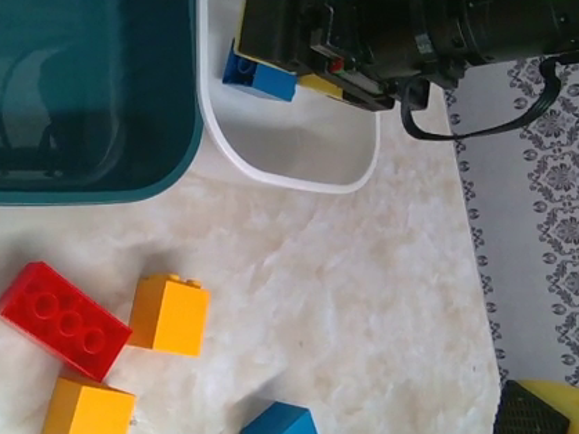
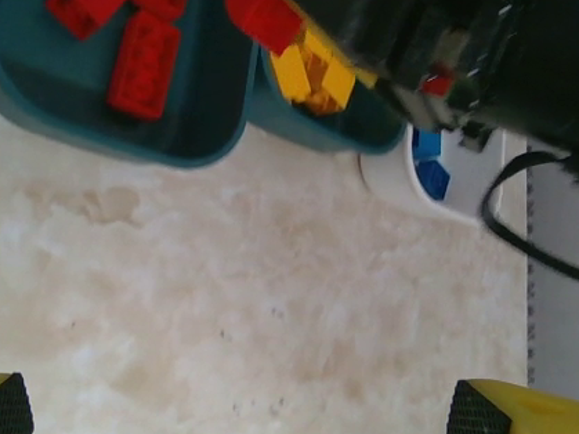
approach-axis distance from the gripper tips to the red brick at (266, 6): 16 cm
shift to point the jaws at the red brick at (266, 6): right by 1 cm, up by 5 cm
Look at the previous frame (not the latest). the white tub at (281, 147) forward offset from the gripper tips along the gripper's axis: 32 cm
